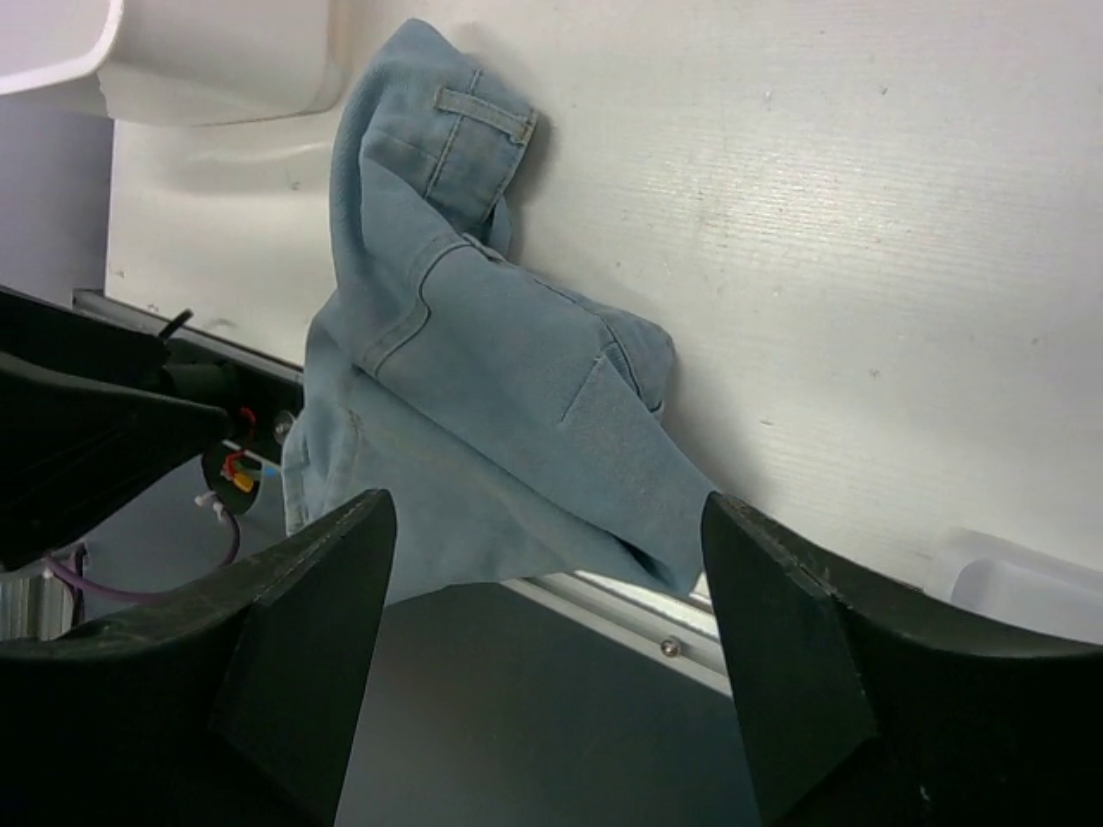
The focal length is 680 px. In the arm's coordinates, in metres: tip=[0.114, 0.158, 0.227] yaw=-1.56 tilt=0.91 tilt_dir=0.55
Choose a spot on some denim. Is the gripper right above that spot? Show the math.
Denim: at (479, 391)
Going straight down, the gripper lands at: (794, 403)
Offset right in the picture ≈ -0.144 m
Offset up in the picture ≈ 0.004 m
Picture right, in the arm's axes = (cos(yaw), sin(yaw)) = (cos(-1.56), sin(-1.56)) = (0.011, -1.000)
Picture up, in the arm's axes = (-sin(yaw), cos(yaw)) = (1.000, 0.011)
Move = offset right * picture right + offset up * picture up = -0.144 * (0.011, -1.000) + 0.004 * (1.000, 0.011) = (0.002, 0.144) m
New position = tip + move = (0.114, 0.158) + (0.002, 0.144) = (0.116, 0.302) m
Length of the move = sqrt(0.002^2 + 0.144^2) = 0.144 m
Lined up (within 0.02 m)? 0.144 >= 0.02, so no
